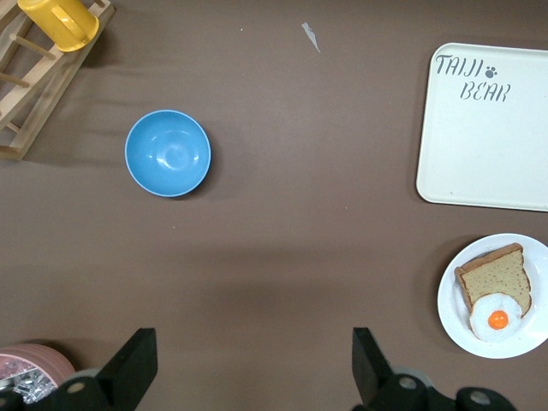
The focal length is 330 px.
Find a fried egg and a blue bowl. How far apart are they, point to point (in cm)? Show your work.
Fried egg: at (495, 318), depth ≈ 55.7 cm
Blue bowl: at (168, 150), depth ≈ 56.3 cm
Difference across the image ≈ 62.4 cm
Depth difference = 56.3 − 55.7 = 0.6 cm
Straight-line distance = √(difference across the image² + depth difference²) = √(62.4² + 0.6²) = 62.4 cm
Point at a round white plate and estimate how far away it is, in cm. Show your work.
Location: (532, 333)
Edge pixels: (492, 235), (492, 358)
Span in pixels = 358 − 235 = 123 px
Real span ≈ 21.5 cm
Distance = focal length × real span / span in pixels = 330 × 21.5 / 123 = 57.7 cm
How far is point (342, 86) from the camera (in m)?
0.561
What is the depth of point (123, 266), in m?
0.592
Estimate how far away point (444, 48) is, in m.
0.548
